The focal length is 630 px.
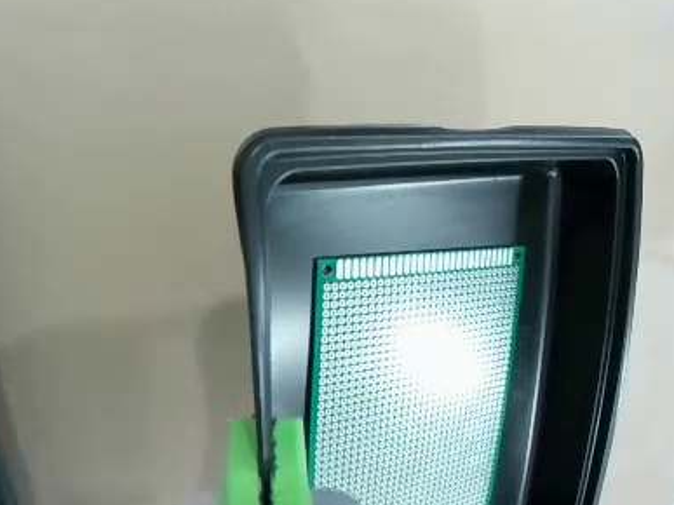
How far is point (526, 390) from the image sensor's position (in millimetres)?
206

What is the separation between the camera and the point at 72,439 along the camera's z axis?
203mm

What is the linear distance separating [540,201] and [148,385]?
0.150 meters

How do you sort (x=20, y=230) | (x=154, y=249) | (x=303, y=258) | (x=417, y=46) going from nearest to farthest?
1. (x=303, y=258)
2. (x=20, y=230)
3. (x=154, y=249)
4. (x=417, y=46)

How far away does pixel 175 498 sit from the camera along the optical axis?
23.2 centimetres

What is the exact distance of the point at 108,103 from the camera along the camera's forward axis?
193 mm

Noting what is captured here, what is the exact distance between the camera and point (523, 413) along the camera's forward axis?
0.683 ft

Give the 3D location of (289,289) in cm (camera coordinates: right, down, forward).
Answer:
(-1.2, 1.0, 16.2)

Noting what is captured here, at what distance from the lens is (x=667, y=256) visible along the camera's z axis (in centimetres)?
44.9

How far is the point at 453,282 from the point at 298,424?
67 millimetres

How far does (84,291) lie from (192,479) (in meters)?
0.091

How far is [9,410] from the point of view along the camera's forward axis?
7.40 inches

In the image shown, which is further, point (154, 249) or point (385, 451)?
point (154, 249)

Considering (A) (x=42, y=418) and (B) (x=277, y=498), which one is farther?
(A) (x=42, y=418)

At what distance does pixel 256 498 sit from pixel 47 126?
0.134m

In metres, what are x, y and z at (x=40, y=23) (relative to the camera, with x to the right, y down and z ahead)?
(-0.092, -0.074, 0.175)

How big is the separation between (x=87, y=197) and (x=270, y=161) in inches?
3.85

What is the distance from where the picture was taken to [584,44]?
344 mm

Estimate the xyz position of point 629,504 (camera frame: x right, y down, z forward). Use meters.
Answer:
(0.276, 0.227, 0.508)

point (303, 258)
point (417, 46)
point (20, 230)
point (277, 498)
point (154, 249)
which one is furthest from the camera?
point (417, 46)

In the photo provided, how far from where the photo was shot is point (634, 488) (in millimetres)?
507

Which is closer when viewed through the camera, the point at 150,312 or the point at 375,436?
the point at 375,436
